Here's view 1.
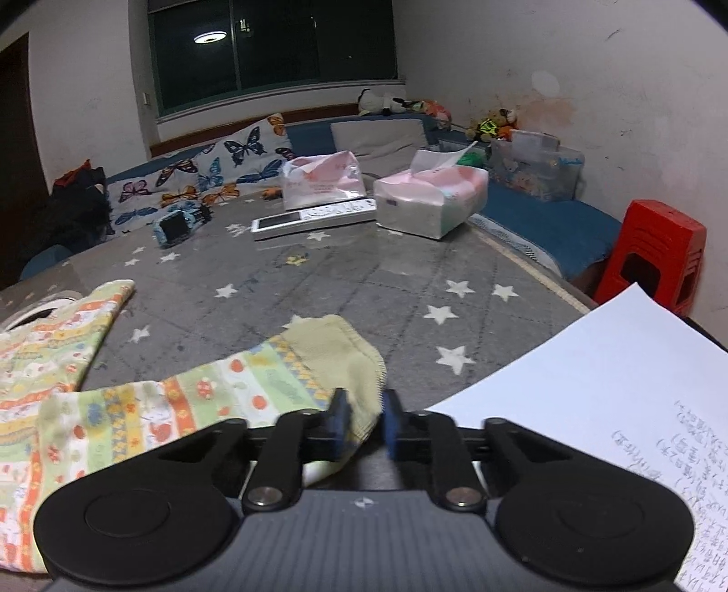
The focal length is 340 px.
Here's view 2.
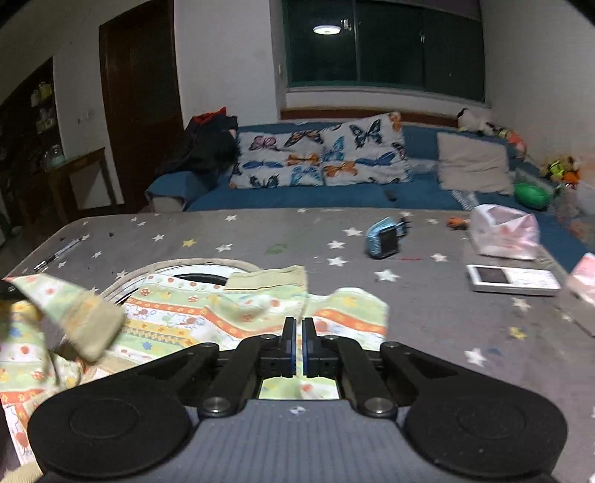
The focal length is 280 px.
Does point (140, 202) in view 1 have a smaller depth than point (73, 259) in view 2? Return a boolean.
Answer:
False
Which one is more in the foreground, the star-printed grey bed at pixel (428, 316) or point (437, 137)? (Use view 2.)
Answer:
The star-printed grey bed at pixel (428, 316)
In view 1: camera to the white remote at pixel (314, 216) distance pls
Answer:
38 centimetres
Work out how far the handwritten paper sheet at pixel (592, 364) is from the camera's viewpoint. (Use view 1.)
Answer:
18 centimetres
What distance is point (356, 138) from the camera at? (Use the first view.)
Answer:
182 centimetres
